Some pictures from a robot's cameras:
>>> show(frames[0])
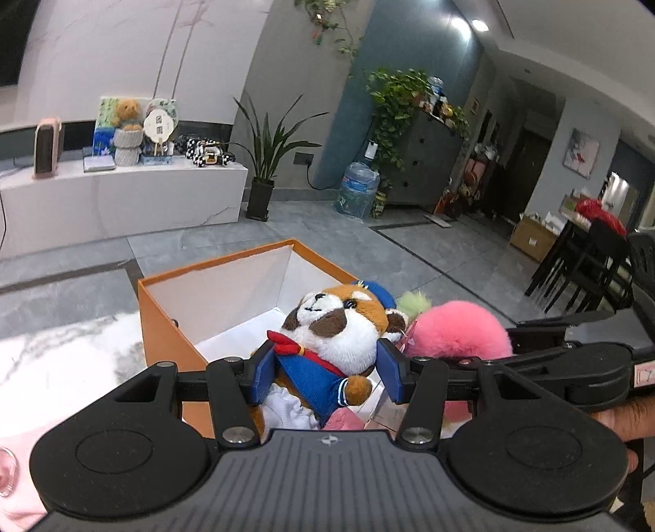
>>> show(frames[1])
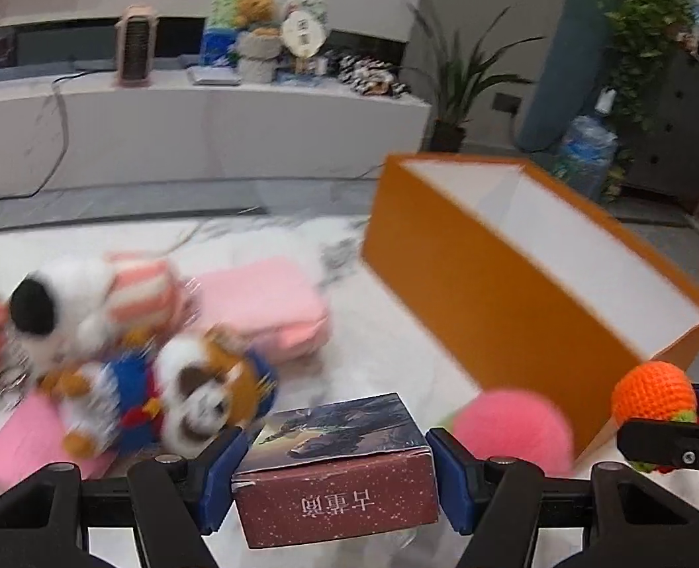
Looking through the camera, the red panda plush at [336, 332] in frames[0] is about 14.2 cm away.
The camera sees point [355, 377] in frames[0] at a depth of 13.9 cm.
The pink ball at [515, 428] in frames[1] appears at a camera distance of 26.5 cm.
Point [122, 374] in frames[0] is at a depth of 26.0 cm.
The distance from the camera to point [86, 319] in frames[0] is 72.2 cm.
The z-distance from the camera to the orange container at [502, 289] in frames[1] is 36.3 cm.
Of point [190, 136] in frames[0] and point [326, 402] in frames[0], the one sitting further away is point [190, 136] in frames[0].
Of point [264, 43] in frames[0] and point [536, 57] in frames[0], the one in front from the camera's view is point [264, 43] in frames[0].
